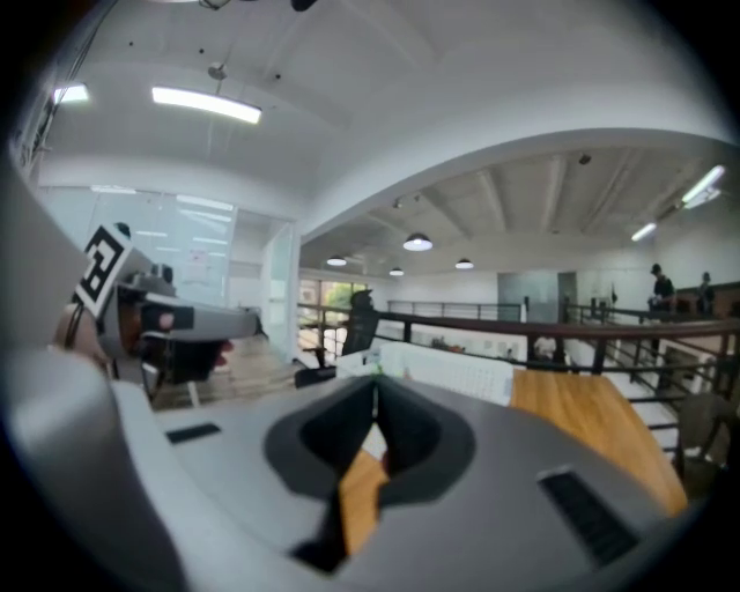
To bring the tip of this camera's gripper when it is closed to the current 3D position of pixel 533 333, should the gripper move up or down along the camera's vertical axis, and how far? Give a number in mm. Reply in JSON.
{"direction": "down", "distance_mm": 185}

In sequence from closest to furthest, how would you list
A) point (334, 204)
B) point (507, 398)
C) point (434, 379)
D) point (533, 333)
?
point (507, 398), point (434, 379), point (533, 333), point (334, 204)

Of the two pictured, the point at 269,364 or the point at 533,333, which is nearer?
the point at 533,333

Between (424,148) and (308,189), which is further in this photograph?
(308,189)

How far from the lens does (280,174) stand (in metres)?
2.570

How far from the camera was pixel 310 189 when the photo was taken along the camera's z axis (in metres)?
2.931

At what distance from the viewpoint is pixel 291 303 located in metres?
2.709

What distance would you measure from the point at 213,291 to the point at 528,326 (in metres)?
3.318

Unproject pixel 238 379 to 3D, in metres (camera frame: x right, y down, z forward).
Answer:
(-1.867, 1.230, 1.881)

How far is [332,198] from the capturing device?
2294mm

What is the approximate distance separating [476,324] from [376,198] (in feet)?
5.053

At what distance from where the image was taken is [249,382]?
6.152ft

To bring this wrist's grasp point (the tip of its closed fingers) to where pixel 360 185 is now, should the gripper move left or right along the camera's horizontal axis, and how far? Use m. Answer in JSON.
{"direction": "left", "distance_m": 0.160}

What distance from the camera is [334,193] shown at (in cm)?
226.5

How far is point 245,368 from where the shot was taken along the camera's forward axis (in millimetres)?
2260

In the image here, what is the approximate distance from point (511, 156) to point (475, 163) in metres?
0.284

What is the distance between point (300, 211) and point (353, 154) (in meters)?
1.369

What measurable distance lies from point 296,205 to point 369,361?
3.191 m

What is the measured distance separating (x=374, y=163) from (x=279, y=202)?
1.836 m

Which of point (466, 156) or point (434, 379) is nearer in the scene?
point (434, 379)

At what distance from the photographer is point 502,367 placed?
343 mm

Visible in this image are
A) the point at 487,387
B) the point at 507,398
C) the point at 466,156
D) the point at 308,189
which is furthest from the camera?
the point at 308,189

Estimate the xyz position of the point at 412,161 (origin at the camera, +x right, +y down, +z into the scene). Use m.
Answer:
(0.344, -1.178, 1.350)

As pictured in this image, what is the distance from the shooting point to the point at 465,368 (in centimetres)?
41.5

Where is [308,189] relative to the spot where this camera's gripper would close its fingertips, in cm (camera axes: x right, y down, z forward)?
(-124.5, -197.7, 279.4)

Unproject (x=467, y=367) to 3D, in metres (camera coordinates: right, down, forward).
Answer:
(0.250, 0.205, 0.411)

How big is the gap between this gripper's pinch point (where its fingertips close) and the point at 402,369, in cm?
50.0
